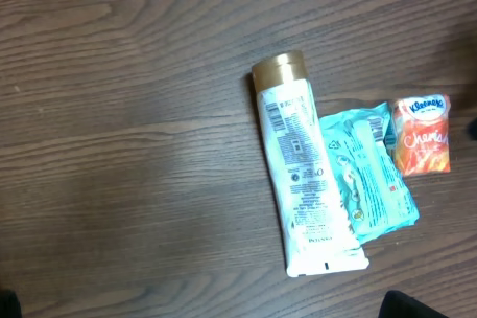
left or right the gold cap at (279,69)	right
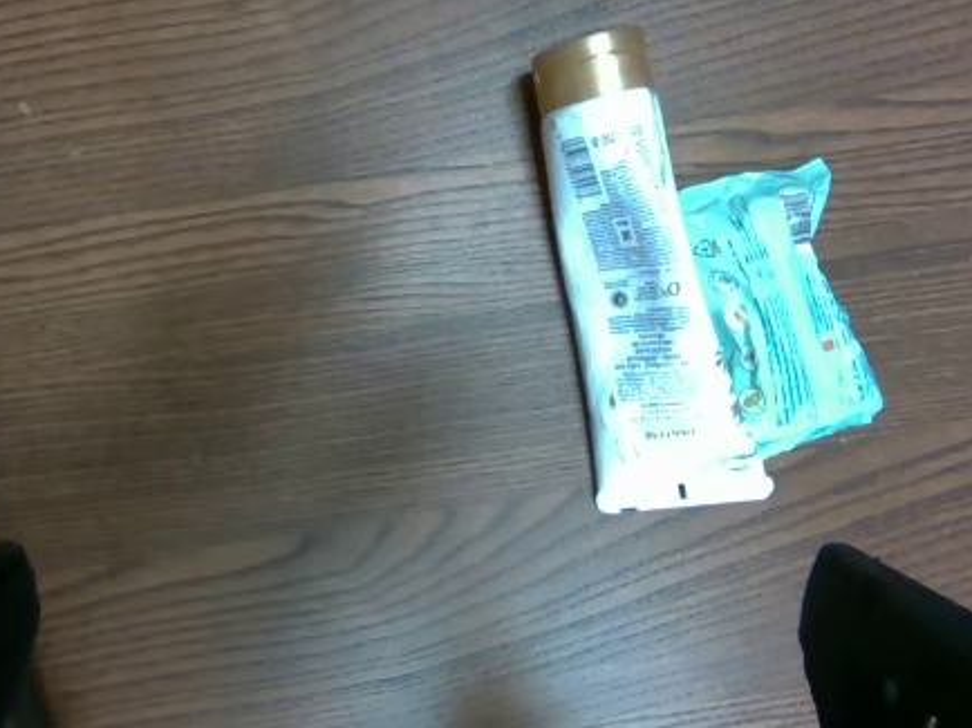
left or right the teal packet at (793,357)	right
